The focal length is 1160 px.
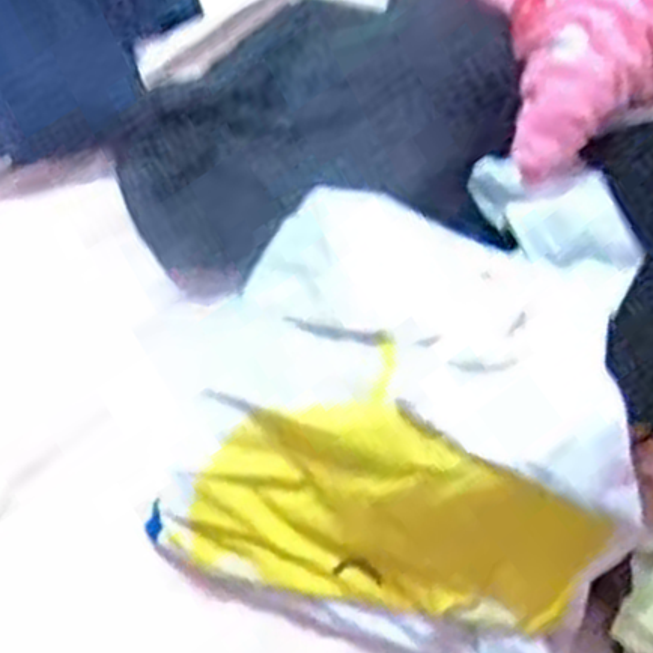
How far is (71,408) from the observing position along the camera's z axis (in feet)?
1.824

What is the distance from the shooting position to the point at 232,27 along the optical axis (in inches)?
25.69

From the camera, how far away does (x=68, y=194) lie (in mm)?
596

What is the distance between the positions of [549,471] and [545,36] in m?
0.210

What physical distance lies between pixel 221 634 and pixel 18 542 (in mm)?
104

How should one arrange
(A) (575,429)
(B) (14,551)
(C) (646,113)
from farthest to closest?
1. (C) (646,113)
2. (B) (14,551)
3. (A) (575,429)

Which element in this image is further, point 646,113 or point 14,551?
point 646,113

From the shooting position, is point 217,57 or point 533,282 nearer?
point 533,282

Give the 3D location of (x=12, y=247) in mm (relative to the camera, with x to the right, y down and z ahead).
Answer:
(-158, -40, 583)

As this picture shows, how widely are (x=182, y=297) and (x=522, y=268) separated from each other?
0.176 metres

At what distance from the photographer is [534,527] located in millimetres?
481

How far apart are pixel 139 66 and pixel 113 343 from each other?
0.158 meters

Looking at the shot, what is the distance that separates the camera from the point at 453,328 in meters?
0.499

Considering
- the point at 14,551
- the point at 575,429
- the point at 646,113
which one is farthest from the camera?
the point at 646,113

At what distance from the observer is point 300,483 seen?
1.677ft

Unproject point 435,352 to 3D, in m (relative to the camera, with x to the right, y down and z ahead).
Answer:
(0.046, 0.011, 0.494)

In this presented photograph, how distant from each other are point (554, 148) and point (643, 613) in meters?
0.218

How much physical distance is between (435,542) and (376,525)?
0.026 m

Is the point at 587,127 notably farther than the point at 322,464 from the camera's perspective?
Yes

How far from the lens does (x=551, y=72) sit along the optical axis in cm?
54.8

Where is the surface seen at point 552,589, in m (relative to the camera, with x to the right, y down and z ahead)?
(0.097, 0.112, 0.495)

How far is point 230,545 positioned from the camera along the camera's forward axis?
1.710ft

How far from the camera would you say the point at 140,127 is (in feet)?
2.051
